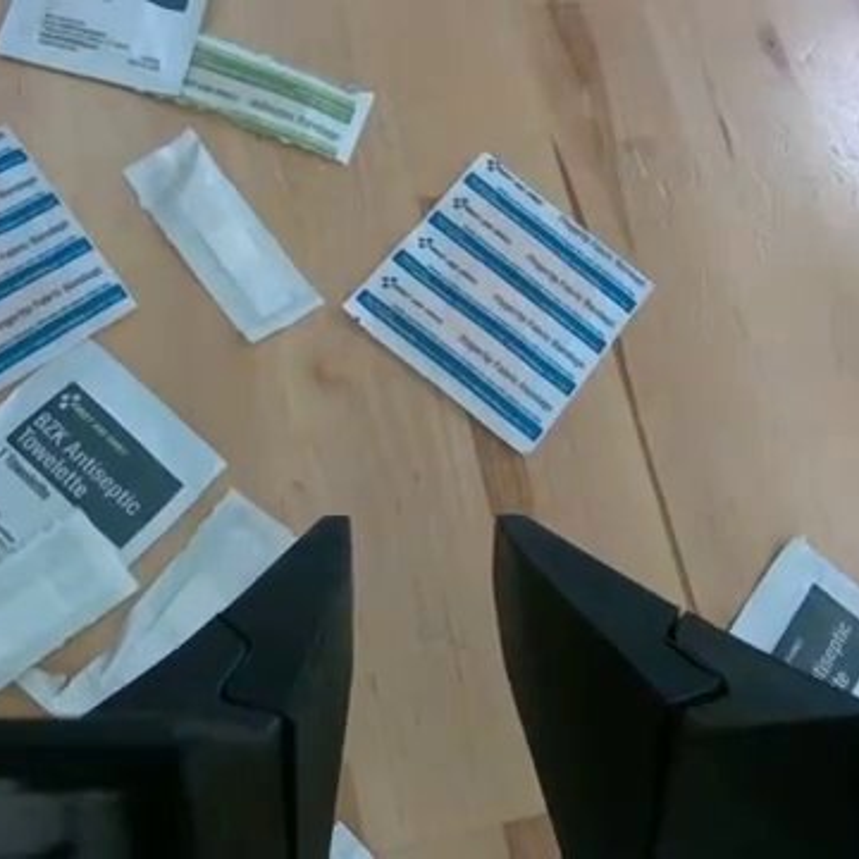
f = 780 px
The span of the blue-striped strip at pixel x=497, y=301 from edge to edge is 0.060 m.
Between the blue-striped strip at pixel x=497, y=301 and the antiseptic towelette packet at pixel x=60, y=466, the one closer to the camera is the antiseptic towelette packet.
